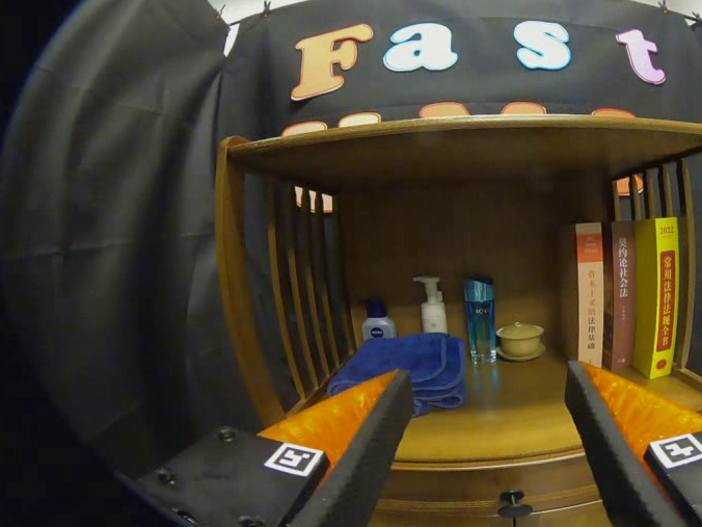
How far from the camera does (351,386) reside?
0.45 m

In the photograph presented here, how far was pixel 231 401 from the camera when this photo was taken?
0.99 meters

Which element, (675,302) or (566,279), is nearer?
(675,302)

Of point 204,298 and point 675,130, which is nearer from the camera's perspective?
point 675,130

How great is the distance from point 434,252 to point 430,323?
0.15 metres

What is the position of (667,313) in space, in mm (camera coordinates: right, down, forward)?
(405, 92, 302)

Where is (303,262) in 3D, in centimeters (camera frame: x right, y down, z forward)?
(-7.5, -0.1, 52.7)

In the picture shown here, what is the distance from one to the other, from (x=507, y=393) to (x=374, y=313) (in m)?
0.29

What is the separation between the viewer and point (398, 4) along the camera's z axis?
0.83 m

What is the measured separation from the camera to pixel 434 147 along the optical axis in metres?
0.33

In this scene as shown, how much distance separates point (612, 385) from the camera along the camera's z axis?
3.75 inches

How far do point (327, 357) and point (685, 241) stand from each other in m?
0.58

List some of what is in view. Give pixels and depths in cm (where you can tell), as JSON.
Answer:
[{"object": "wooden countertop", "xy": [502, 425], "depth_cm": 34.6}, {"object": "drawer", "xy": [491, 478], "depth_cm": 28.0}, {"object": "small bottle", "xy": [378, 322], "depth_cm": 62.5}, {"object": "lidded cup", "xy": [521, 340], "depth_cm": 50.4}, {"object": "folded towel", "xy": [413, 369]}, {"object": "pump bottle", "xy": [432, 307], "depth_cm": 59.7}]

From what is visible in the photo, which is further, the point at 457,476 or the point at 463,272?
the point at 463,272

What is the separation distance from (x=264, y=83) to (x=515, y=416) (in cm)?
123.6

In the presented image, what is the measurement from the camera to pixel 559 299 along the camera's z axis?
0.55 meters

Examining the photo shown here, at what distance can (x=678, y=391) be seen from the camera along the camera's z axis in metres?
0.26

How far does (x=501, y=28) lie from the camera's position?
0.74 meters
